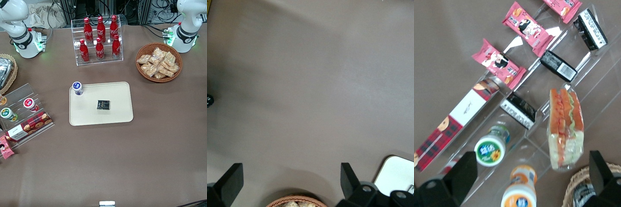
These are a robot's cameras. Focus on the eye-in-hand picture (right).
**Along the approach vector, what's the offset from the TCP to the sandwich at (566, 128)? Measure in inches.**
4.6 inches

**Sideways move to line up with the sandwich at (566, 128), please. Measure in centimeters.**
right: 3.6 centimeters

